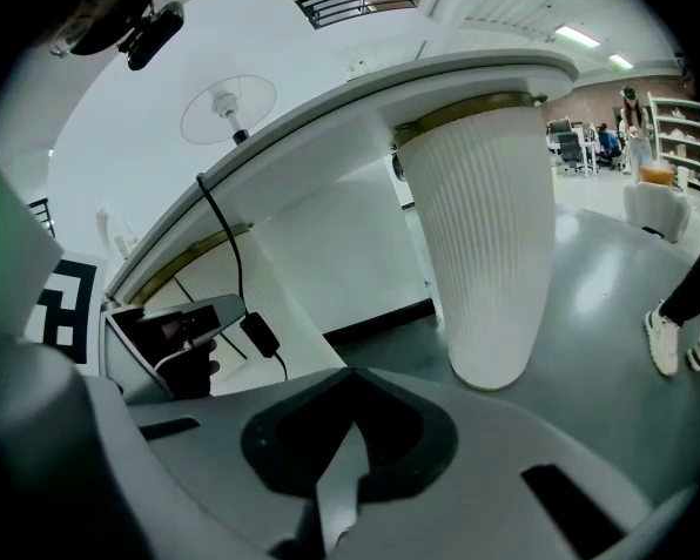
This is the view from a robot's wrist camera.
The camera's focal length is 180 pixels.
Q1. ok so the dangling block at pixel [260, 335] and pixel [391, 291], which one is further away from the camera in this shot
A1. pixel [391, 291]

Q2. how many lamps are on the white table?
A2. just one

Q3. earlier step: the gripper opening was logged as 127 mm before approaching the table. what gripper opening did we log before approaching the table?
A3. it was logged as 127 mm.

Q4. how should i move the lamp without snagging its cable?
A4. free the cable first, then lift gently

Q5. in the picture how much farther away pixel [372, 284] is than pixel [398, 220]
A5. 12.6 cm

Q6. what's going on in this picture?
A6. a wrist or gripper camera looks at a white table with ribbed legs and a lamp on top, with a black cord hanging off the edge and people and office chairs in the background.

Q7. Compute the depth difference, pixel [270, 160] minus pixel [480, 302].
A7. -15.6 cm

